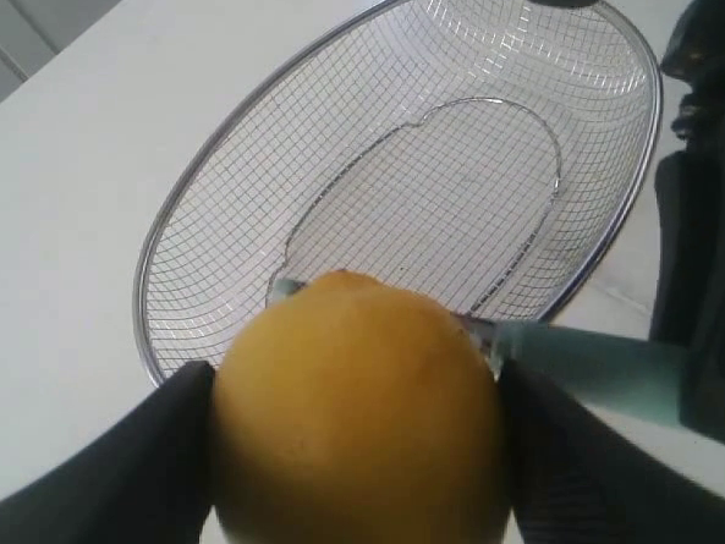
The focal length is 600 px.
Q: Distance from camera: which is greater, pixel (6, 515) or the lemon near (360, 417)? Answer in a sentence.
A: In terms of distance to the camera, between pixel (6, 515) and the lemon near (360, 417) the larger belongs to the lemon near (360, 417).
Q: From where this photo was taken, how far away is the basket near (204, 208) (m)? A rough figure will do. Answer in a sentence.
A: Relative to the camera, the basket near (204, 208) sits at a depth of 0.34 metres.
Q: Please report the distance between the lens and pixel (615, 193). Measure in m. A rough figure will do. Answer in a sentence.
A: The distance from the camera to pixel (615, 193) is 0.28 metres.
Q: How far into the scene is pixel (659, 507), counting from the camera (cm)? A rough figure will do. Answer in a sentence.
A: In camera coordinates, pixel (659, 507) has a depth of 7 centimetres.
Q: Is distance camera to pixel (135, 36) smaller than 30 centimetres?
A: no
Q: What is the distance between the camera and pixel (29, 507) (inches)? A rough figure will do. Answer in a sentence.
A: Along the camera's viewing axis, pixel (29, 507) is 3 inches out.
